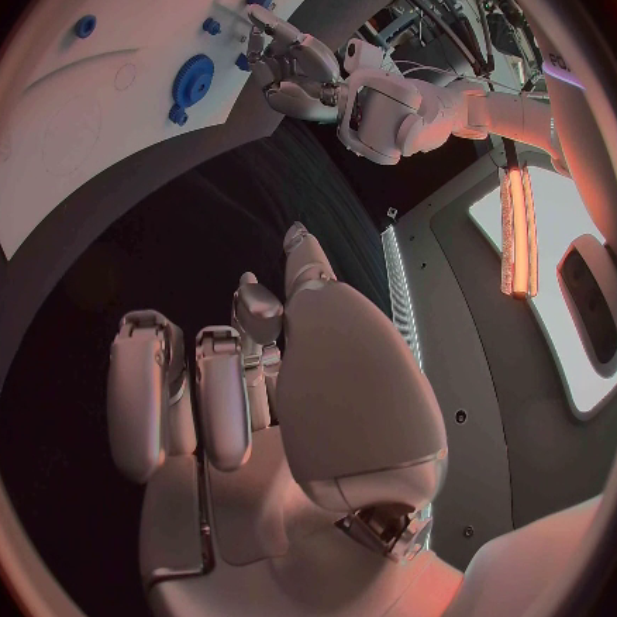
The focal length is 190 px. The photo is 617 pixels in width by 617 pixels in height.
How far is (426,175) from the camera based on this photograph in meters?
2.233

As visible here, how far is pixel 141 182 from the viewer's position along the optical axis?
0.590 feet

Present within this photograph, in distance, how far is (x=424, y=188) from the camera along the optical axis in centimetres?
235.2

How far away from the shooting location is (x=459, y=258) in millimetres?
1586

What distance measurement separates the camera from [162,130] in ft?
0.507
